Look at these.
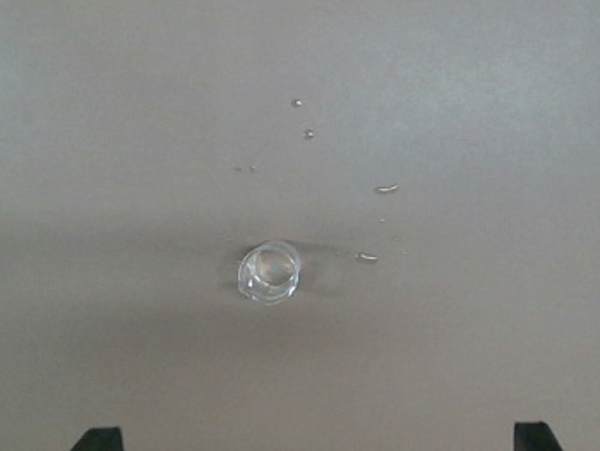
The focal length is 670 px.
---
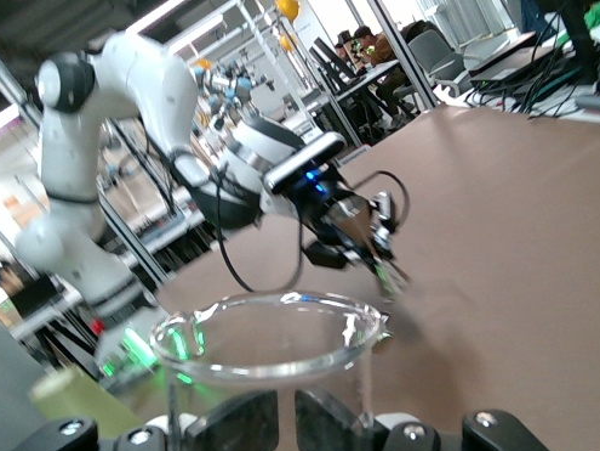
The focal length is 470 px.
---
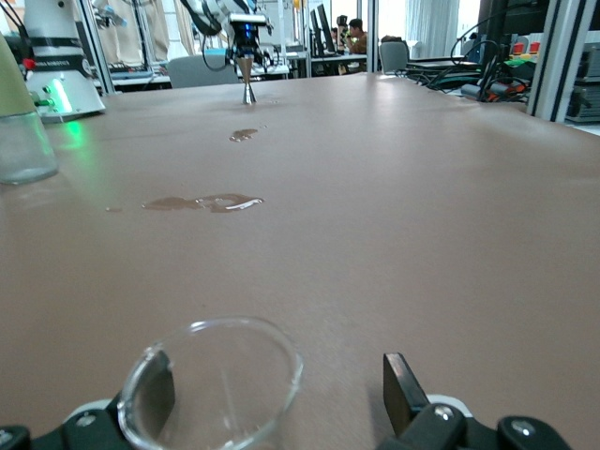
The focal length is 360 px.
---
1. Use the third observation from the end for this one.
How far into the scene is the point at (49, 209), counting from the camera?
65.0 centimetres
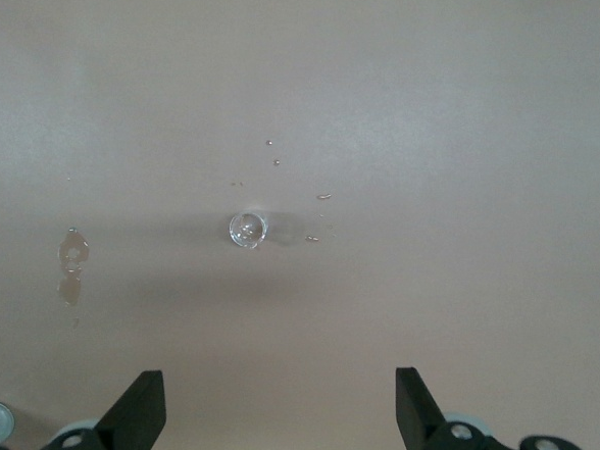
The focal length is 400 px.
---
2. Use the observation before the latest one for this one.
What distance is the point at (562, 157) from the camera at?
42.4 centimetres
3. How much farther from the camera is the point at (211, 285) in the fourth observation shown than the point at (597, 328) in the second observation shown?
18.4 centimetres
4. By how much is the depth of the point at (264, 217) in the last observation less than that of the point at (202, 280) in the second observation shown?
84.2 centimetres
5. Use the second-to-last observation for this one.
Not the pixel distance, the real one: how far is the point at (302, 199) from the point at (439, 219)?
13.3 centimetres
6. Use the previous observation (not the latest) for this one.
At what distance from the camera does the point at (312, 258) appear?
26.8 centimetres
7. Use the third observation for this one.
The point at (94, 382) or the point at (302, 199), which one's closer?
the point at (94, 382)
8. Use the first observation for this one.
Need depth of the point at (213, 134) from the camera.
62.7 centimetres
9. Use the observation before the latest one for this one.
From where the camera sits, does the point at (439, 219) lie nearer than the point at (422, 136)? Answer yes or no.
yes
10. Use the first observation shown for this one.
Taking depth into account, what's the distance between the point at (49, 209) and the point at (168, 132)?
13.6 centimetres
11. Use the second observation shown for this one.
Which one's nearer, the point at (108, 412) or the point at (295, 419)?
the point at (295, 419)
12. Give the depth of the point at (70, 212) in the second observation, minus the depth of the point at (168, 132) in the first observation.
29.0 centimetres
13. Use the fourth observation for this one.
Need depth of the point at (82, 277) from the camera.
63.1 centimetres
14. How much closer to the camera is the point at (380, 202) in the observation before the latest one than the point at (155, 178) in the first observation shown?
28.8 centimetres
